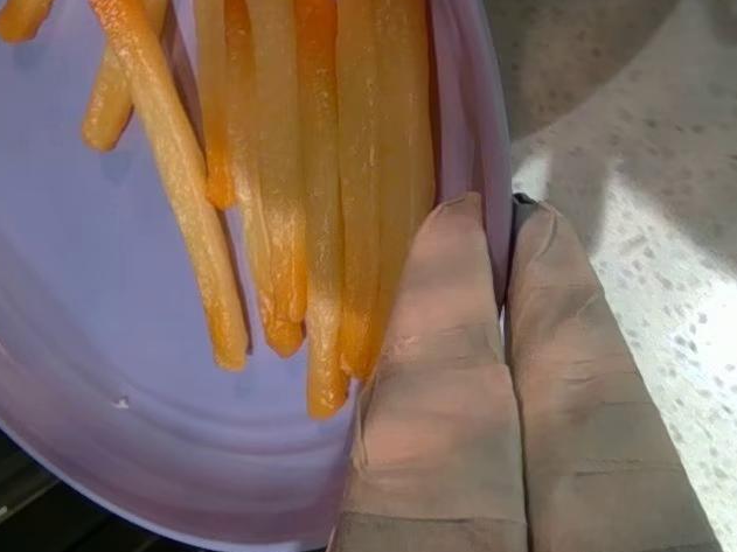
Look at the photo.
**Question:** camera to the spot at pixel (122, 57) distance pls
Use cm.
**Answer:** Around 15.7 cm.

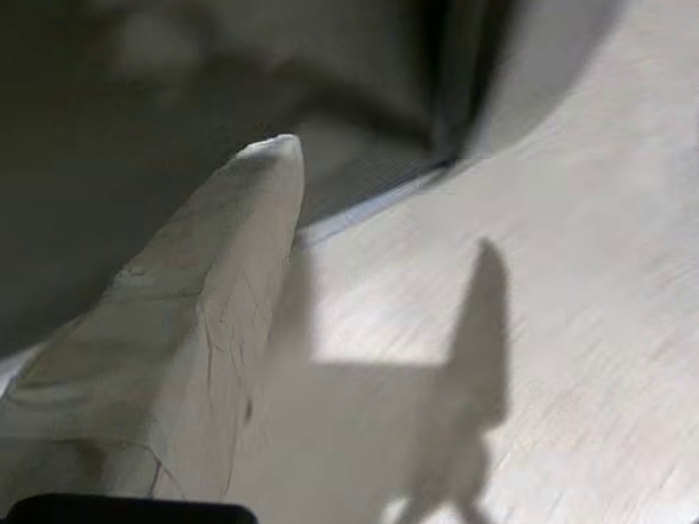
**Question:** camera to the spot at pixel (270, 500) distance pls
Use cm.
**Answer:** Around 27.4 cm.

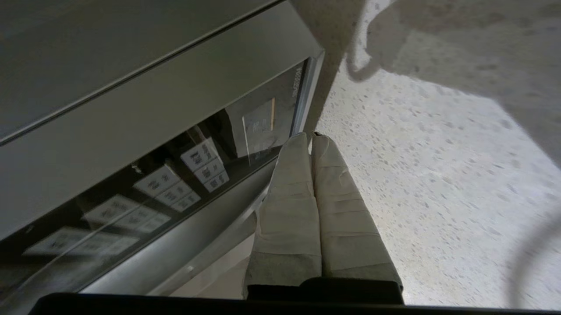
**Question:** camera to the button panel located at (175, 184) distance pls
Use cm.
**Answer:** Around 13.3 cm.

